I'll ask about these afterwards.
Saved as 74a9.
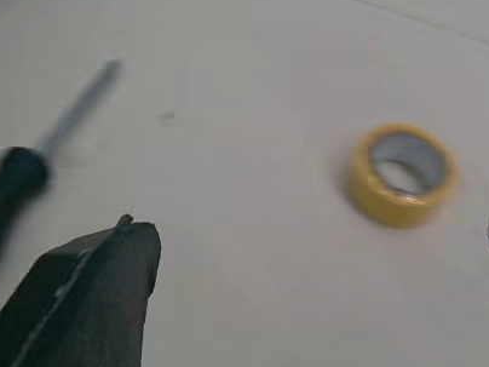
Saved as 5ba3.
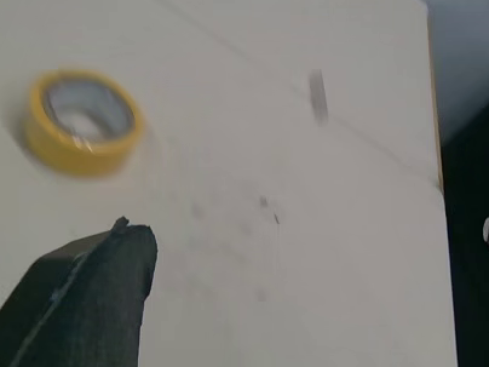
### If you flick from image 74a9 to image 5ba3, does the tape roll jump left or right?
left

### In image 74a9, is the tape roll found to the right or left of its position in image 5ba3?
right

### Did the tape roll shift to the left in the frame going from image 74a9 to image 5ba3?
yes

